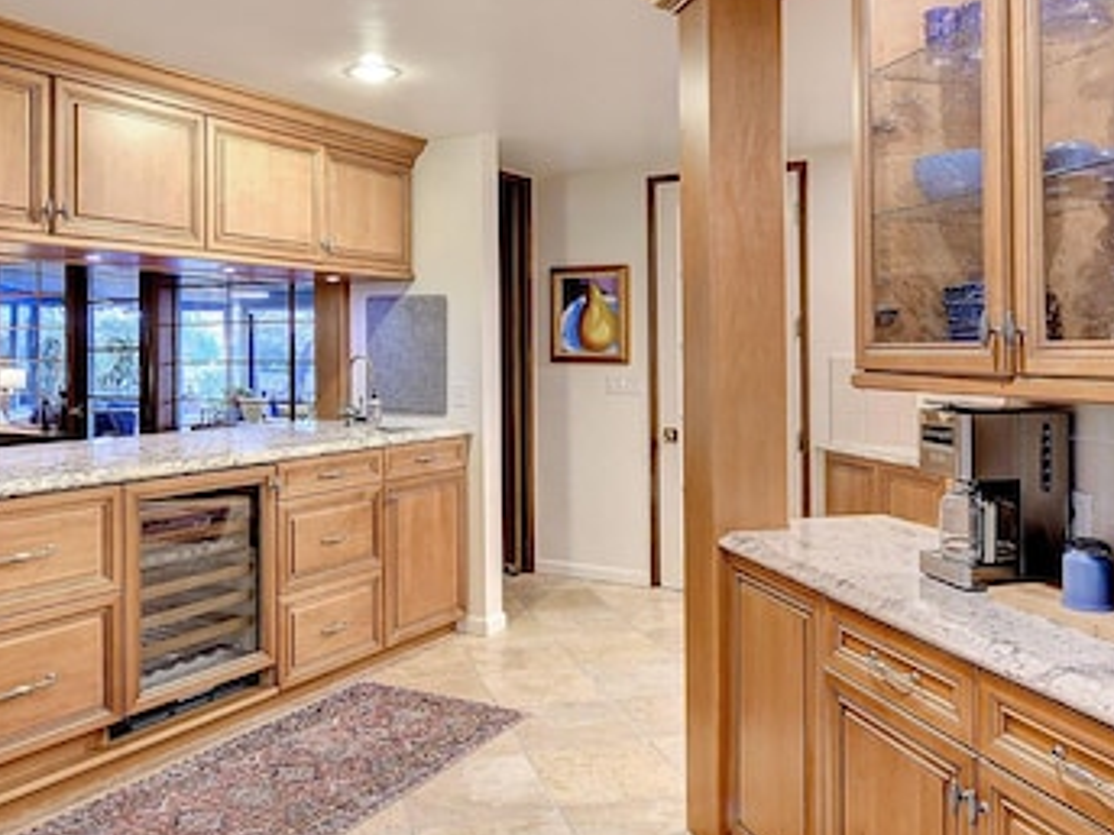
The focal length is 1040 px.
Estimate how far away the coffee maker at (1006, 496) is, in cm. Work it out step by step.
Edges: (979, 405), (979, 588)
Actual size ~ 35.4 cm
Size in pixels = 588 - 405 = 183 px
Distance = focal length * actual size / size in pixels = 1040 * 35.4 / 183 = 201.2 cm
